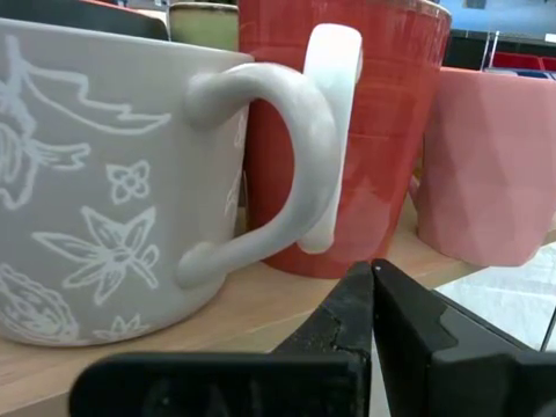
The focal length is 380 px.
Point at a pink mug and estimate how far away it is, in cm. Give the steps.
Pixel: (514, 162)
Edges: (500, 265), (542, 79)
Size in the image = sqrt((542 - 500)^2 + (265 - 79)^2) = 191 px
Actual size: about 9.9 cm
Distance from the camera = focal length * actual size / size in the image = 380 * 9.9 / 191 = 19.7 cm
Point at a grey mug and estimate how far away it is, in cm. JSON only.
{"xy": [74, 220], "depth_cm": 9.4}
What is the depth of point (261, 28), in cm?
14.1
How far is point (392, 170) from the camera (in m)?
0.165
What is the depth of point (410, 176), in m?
0.182
